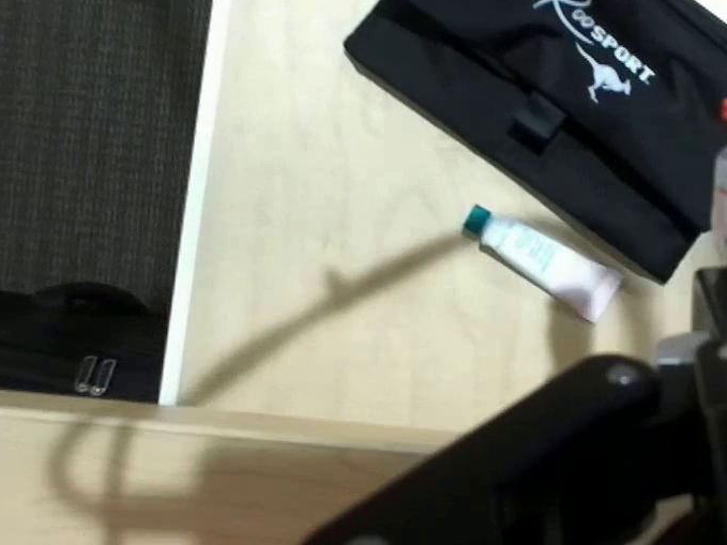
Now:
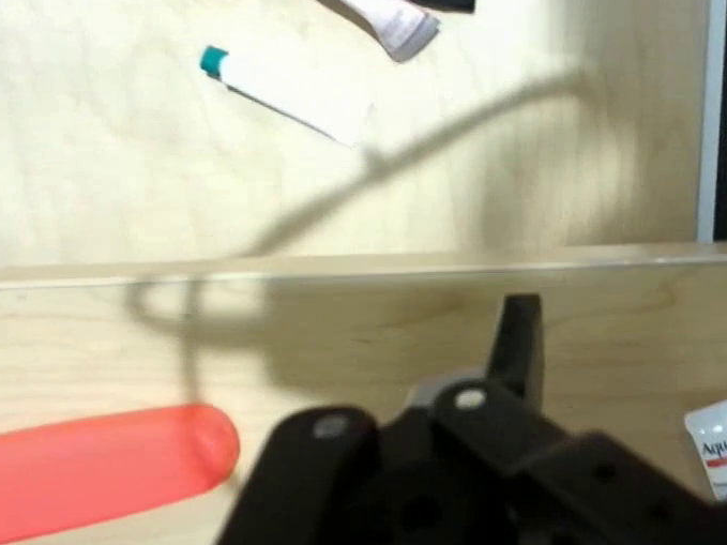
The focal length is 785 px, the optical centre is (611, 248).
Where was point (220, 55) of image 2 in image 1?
[485, 214]
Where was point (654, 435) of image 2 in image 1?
out of view
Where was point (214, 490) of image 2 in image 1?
out of view
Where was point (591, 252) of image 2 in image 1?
out of view
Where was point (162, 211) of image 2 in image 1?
[382, 368]
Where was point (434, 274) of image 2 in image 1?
hidden
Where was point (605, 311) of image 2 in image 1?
out of view
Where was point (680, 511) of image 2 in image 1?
on the gripper
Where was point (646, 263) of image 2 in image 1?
out of view
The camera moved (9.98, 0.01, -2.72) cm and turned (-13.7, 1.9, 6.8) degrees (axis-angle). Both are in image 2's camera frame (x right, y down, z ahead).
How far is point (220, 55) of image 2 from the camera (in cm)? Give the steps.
Same point in image 1: (485, 214)
Lens distortion: small
With the camera's turn undone = (485, 214) rotated by (13.7, -1.9, -6.8) degrees = (438, 38)
Disparity in x = 438 − 220 = 218 px
Pixels from centre = 438 − 611 = -173 px
Depth = (focal length × move right − pixels from centre × move ahead) ÷ disparity = (785 × 9.98 − (-173) × (-2.72)) ÷ 218 = (7834.3 − 470.56) ÷ 218 = 7363.74 ÷ 218 = 33.8 cm
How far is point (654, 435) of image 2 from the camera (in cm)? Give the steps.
Same point in image 1: out of view, so can't triangulate
Depth ≈ 31.8 cm
